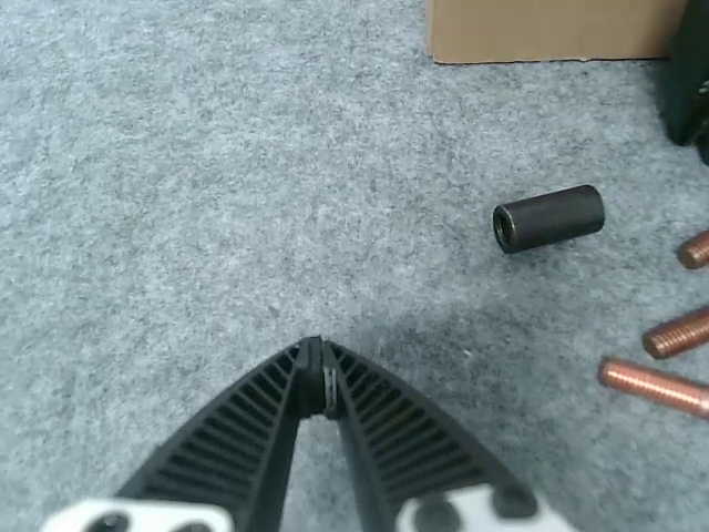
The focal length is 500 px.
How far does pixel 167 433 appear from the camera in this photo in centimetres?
16.7

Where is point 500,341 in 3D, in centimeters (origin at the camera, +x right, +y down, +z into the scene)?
(5.1, 2.6, 17.2)

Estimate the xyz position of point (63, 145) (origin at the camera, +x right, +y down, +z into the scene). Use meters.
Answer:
(-0.129, -0.054, 0.224)

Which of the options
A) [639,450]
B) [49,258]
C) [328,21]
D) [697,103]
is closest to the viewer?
[639,450]

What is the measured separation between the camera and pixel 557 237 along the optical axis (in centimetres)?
17.7

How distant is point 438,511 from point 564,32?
20.7cm

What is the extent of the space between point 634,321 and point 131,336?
0.582ft

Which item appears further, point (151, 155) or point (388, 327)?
point (151, 155)

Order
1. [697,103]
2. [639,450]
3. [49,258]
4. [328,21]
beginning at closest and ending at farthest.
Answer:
[639,450]
[697,103]
[49,258]
[328,21]

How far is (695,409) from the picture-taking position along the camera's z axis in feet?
0.50

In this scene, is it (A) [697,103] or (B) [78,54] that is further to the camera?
(B) [78,54]

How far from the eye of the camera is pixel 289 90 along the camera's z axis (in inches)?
9.03

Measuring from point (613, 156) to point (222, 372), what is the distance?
0.17 meters

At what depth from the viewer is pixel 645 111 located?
20.9 centimetres

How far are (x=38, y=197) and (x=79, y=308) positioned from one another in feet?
0.19

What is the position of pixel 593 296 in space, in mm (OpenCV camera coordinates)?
(85, 11, 177)

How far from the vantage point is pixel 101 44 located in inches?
9.88

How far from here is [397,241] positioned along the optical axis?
0.627 feet

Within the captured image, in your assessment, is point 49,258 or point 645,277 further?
point 49,258

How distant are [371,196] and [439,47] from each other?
7.7 centimetres

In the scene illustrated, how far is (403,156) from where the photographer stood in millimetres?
208

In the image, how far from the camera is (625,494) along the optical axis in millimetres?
150

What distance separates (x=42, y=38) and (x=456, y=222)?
23.3 centimetres
